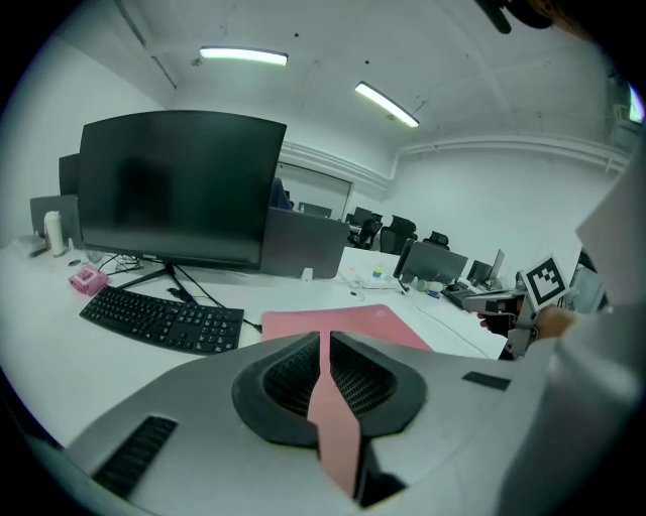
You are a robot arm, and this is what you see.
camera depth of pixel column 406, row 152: 9 feet
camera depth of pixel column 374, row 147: 10 feet
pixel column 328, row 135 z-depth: 9 feet
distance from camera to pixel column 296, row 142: 8 feet
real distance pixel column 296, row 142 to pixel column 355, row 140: 5 feet
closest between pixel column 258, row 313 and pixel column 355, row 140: pixel column 258, row 313
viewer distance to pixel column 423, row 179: 9 feet
